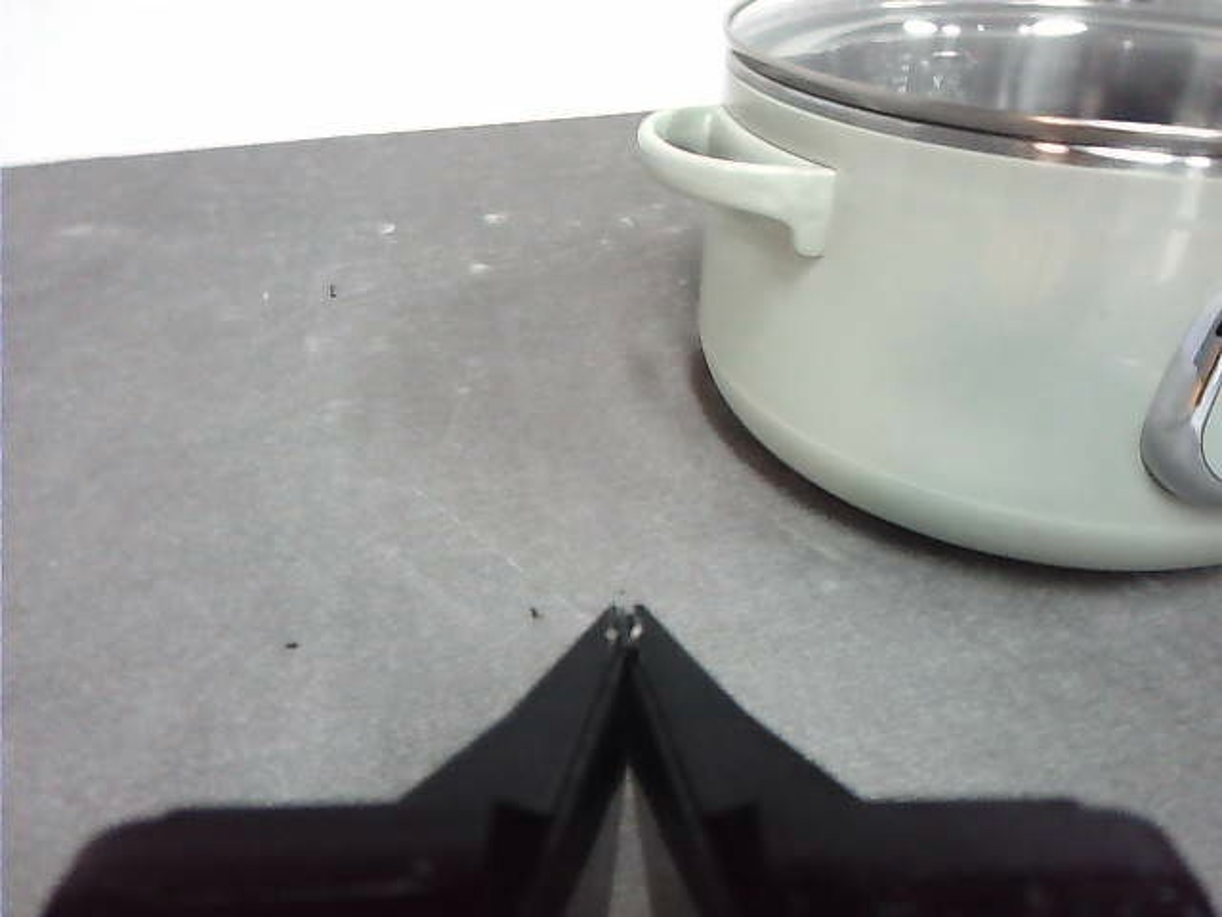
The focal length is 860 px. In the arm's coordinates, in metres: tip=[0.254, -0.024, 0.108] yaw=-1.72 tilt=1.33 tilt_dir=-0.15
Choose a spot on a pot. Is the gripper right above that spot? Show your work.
Pot: at (972, 304)
Spot straight below the gripper: below the image
Offset right in the image: about 0.089 m
Offset up in the image: about 0.109 m
Image right, in the arm's axes = (cos(yaw), sin(yaw)) = (cos(-1.72), sin(-1.72)) = (-0.149, -0.989)
Image up, in the arm's axes = (-sin(yaw), cos(yaw)) = (0.989, -0.149)
Move = offset right * image right + offset up * image up = 0.089 * (-0.149, -0.989) + 0.109 * (0.989, -0.149) = (0.095, -0.104) m
Target = tip + move = (0.254, -0.024) + (0.095, -0.104) = (0.349, -0.128) m
Length of the move = sqrt(0.095^2 + (-0.104)^2) = 0.141 m
Lined up (within 0.02 m)? 0.141 >= 0.02, so no
